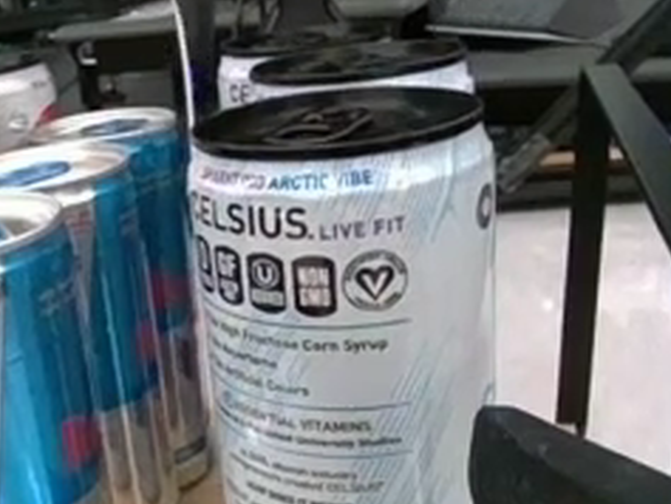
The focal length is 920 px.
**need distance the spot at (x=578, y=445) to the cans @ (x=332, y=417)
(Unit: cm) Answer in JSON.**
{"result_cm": 7.7}

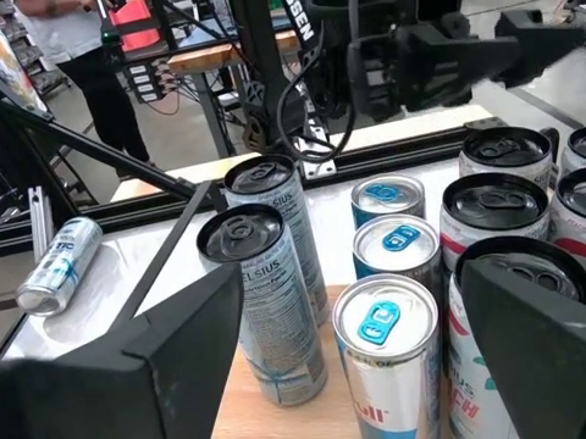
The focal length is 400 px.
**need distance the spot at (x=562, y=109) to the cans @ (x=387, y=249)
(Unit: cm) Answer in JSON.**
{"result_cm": 252.0}

